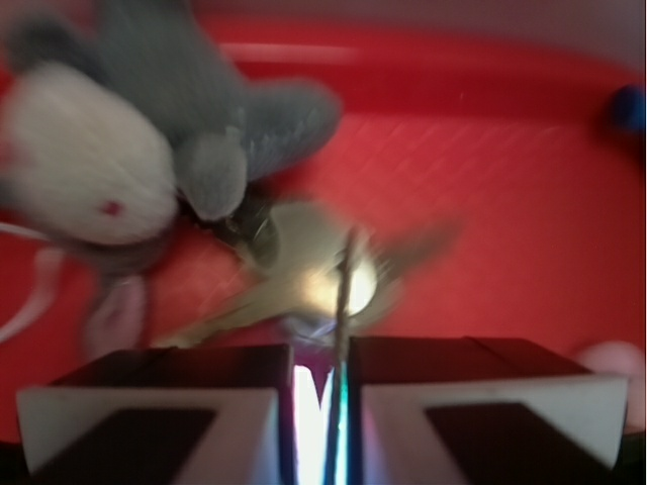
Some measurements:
Hey, which is nearer the camera, pixel x=493, y=223 or pixel x=24, y=275?
Answer: Pixel x=24, y=275 is closest.
please estimate depth for pixel x=189, y=246
Answer in centimetres.
Answer: Around 10.3 centimetres.
Pixel x=617, y=273 — depth? Answer in centimetres.
Answer: 12.6 centimetres or so.
depth of pixel x=331, y=243
Answer in centimetres.
Answer: I'd estimate 10.6 centimetres.
Report the point-to-point distance between pixel x=24, y=275 and pixel x=193, y=255. Answer in centimetres.
Answer: About 5.1 centimetres apart.
What's the distance from my viewpoint to pixel x=475, y=303? Answer in centimetres.
Answer: Around 11.3 centimetres.
Give the 3D distance separating pixel x=475, y=303 and pixel x=493, y=223. Answer in centimetres.
Answer: It's about 3.1 centimetres.
how far away is pixel x=193, y=255 from the camera in this shot
Answer in centimetres.
Answer: 10.3 centimetres or so.
